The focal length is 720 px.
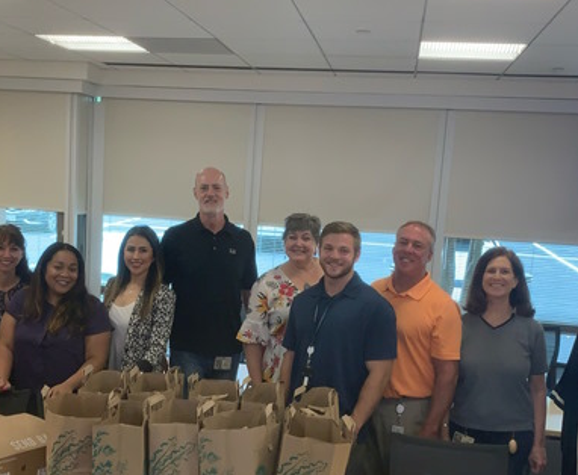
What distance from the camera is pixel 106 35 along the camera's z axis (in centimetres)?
467

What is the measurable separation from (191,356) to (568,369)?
1.79 metres

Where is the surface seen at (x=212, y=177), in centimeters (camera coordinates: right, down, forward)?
(-39, -30, 367)

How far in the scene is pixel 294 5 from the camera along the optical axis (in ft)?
12.0

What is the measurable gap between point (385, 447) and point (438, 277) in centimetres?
316

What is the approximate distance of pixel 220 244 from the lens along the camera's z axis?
371 centimetres

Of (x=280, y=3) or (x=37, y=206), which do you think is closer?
(x=280, y=3)

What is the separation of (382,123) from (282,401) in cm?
410

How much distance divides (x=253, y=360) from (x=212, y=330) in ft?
1.17

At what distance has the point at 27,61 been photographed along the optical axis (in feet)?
19.3

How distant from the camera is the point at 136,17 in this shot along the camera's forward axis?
160 inches

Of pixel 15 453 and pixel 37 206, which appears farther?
pixel 37 206

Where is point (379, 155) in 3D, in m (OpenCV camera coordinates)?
(0.72, -0.66, 6.04)

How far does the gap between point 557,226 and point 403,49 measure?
85.0 inches

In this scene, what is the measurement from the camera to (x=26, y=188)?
613 centimetres

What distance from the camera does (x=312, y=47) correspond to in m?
4.74

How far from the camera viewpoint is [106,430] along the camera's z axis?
190 cm

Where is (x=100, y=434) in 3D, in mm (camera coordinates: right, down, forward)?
(-517, 541, 1903)

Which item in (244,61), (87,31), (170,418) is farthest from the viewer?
(244,61)

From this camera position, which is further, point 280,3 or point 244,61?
point 244,61

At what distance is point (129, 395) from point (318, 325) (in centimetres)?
98

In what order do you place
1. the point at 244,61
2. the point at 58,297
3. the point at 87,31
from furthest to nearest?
the point at 244,61 > the point at 87,31 > the point at 58,297

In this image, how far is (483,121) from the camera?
5.94 meters
